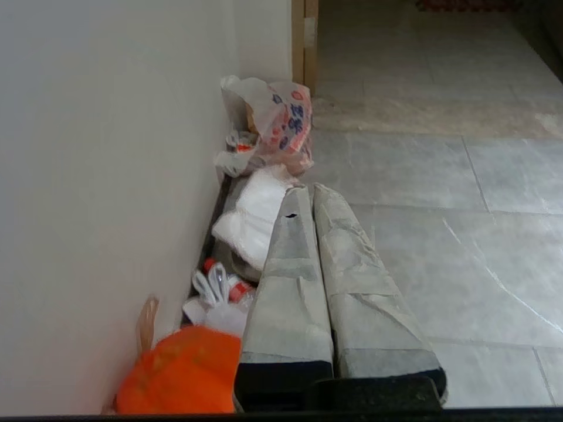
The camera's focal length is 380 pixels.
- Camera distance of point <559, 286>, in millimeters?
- 924 millimeters
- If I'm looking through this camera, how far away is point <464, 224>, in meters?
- 1.067 meters
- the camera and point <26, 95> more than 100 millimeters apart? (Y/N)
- Y
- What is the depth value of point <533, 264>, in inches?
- 38.2 inches
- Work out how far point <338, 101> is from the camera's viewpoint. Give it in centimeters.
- 152.6 centimeters
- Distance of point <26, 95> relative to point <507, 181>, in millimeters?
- 1246 millimeters
